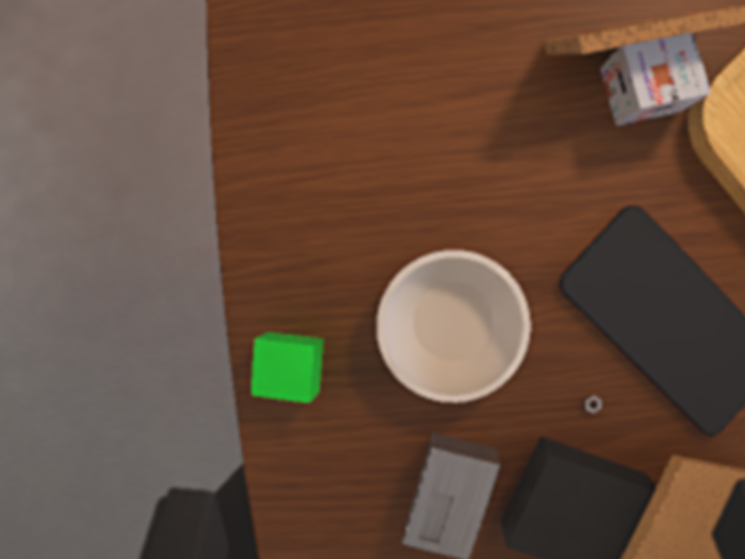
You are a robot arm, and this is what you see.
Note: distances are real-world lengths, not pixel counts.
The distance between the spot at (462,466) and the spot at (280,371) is 12.4 cm.
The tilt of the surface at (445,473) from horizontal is 0 degrees.
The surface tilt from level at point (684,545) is 29 degrees.
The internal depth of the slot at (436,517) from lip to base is 0.4 cm.
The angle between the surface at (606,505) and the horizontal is 0 degrees.
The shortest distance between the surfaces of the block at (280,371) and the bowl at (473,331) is 3.9 cm.
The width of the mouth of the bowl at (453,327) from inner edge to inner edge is 8.3 cm.
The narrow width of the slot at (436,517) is 1.3 cm.
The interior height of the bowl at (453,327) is 3.0 cm.
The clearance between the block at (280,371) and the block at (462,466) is 7.8 cm.
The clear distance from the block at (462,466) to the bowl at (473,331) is 2.9 cm.
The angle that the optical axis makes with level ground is 84 degrees.
